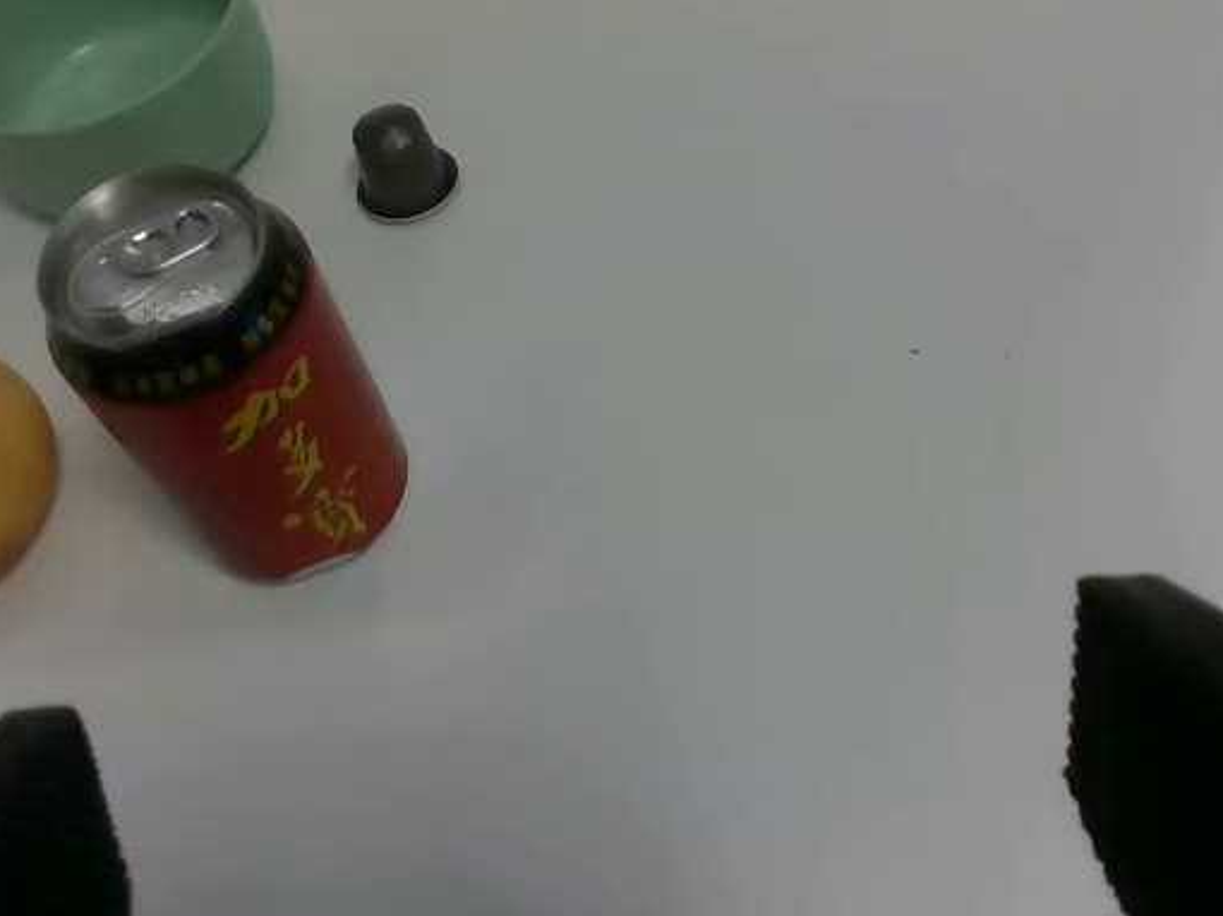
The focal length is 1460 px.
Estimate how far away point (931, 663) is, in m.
0.378
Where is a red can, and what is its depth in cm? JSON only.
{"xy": [238, 382], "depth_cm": 34.5}
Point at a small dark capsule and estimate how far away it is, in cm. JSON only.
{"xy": [406, 161], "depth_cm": 48.9}
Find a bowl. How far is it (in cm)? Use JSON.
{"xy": [94, 56], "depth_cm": 56.1}
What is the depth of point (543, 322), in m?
0.463
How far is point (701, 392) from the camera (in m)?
0.439
